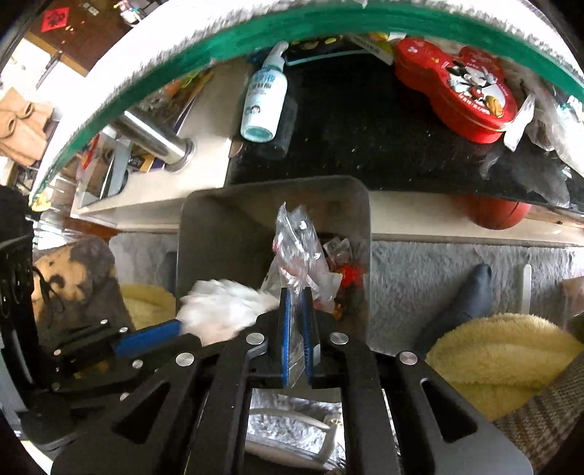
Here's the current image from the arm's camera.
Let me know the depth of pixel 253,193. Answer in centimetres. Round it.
20
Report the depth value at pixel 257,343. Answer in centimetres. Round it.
8
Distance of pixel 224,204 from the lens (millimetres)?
227
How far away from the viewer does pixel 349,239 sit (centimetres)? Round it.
35
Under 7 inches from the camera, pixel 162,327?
Yep
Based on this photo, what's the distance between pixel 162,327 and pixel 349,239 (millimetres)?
293
